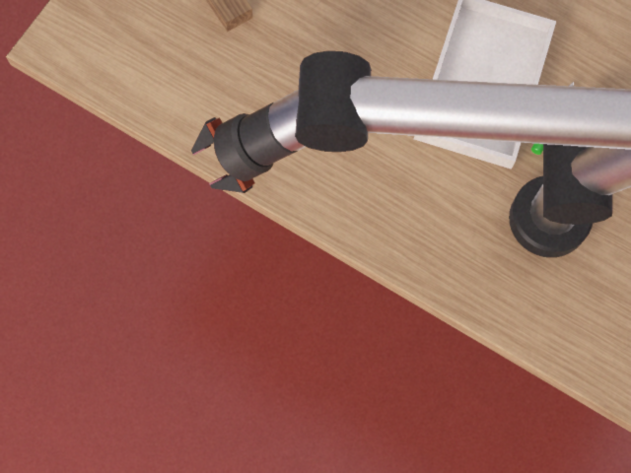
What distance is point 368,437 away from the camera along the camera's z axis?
2183 mm

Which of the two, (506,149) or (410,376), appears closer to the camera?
(506,149)

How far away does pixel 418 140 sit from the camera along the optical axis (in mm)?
1434

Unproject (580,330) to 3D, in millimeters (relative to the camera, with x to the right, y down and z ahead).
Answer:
(340, 121, 1360)

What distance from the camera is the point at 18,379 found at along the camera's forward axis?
7.254 feet

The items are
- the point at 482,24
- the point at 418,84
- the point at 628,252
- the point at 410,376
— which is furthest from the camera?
the point at 410,376

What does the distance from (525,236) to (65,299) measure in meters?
1.214

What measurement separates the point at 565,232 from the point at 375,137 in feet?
0.927

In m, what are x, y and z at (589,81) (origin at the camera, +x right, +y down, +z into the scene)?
(0.378, -0.214, 1.463)

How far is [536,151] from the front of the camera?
4.659ft

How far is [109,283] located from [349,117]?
125.8 cm

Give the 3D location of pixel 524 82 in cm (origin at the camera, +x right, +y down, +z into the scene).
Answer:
(28.7, -21.2, 145.8)

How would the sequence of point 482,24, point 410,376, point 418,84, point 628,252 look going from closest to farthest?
point 418,84 < point 628,252 < point 482,24 < point 410,376

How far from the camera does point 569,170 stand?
1218 millimetres

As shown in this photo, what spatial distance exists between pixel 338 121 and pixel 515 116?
185 mm

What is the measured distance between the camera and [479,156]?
1418 millimetres

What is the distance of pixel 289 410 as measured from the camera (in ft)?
7.211

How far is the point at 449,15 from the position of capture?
1491 mm

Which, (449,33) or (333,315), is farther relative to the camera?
(333,315)

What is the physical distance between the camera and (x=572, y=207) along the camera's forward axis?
1.218 meters

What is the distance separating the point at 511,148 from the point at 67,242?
1191mm

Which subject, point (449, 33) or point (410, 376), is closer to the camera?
point (449, 33)

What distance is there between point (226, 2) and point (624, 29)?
0.558 meters
